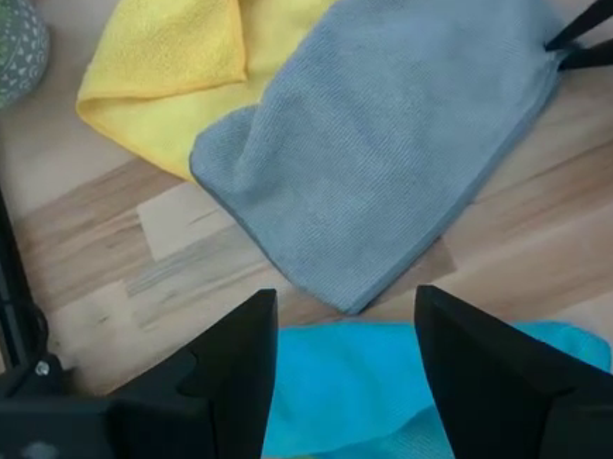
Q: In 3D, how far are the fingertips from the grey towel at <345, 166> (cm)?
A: Approximately 18 centimeters.
